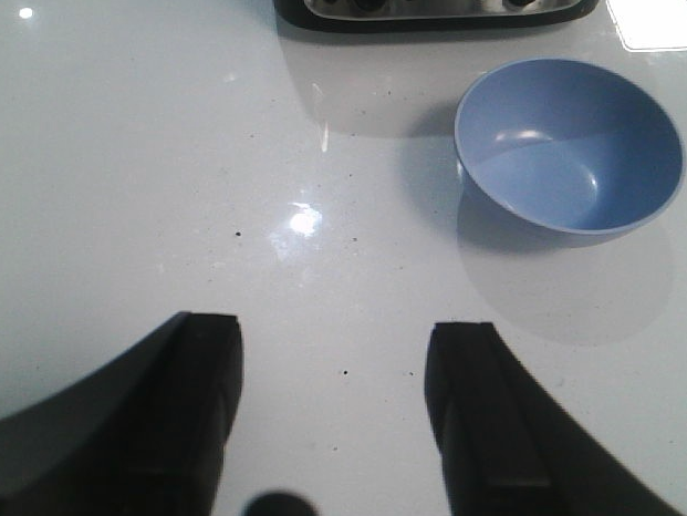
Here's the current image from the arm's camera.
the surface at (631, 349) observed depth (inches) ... 12.6
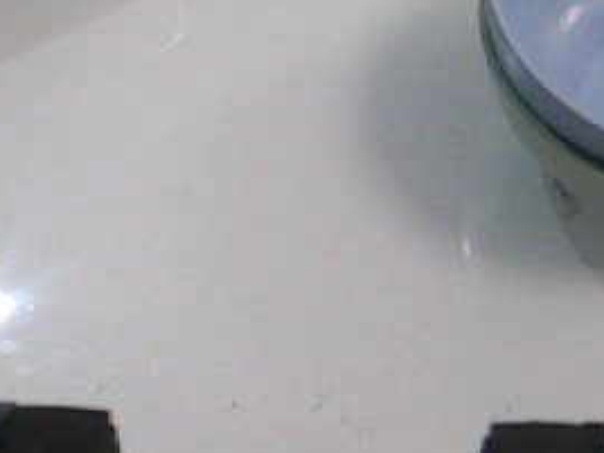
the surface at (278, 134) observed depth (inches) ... 15.5
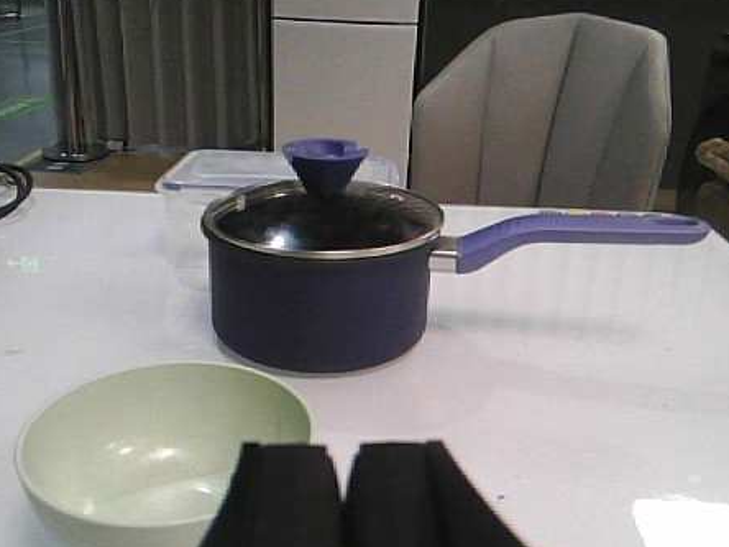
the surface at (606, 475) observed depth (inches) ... 18.1
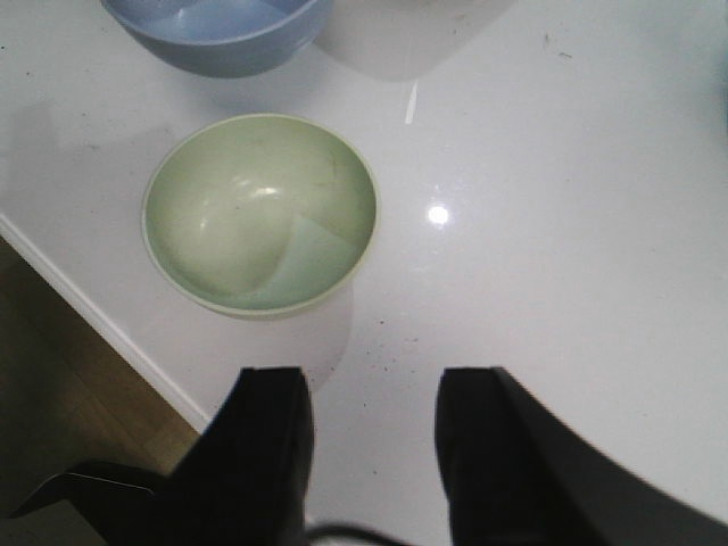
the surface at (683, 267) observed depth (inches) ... 15.1
